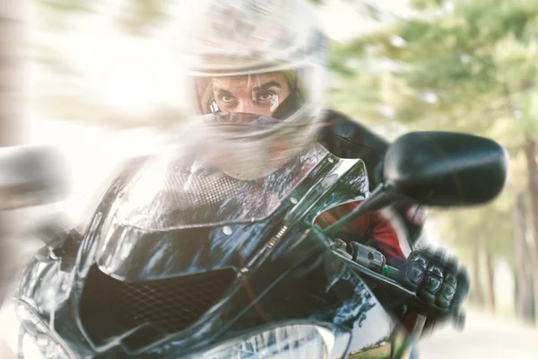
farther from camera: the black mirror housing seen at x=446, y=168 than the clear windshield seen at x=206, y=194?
No
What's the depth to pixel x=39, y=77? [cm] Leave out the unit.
159.7
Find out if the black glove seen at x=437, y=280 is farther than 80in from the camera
No
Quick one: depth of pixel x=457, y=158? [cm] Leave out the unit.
102.4
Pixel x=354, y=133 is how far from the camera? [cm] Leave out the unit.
135.9
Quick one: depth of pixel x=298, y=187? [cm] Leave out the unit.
120.1
